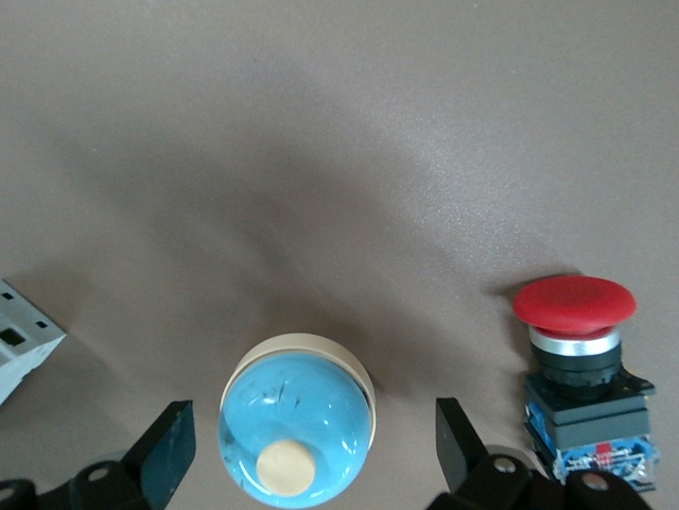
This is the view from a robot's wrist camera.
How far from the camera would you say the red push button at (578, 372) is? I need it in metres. The red push button at (578, 372) sits about 0.14 m away.
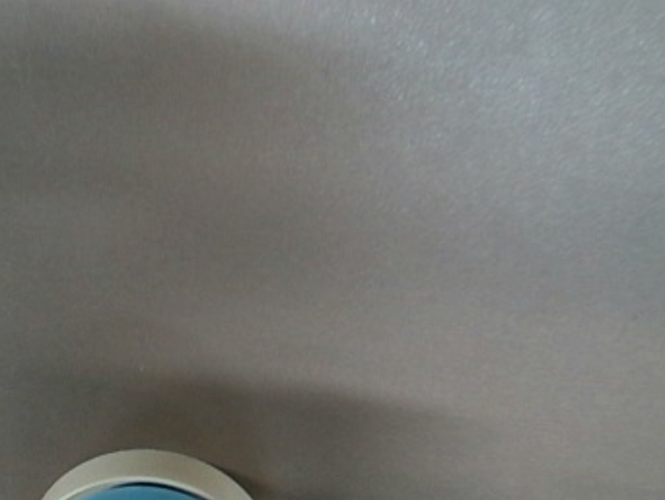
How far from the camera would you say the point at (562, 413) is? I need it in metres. The point at (562, 413) sits about 0.19 m away.
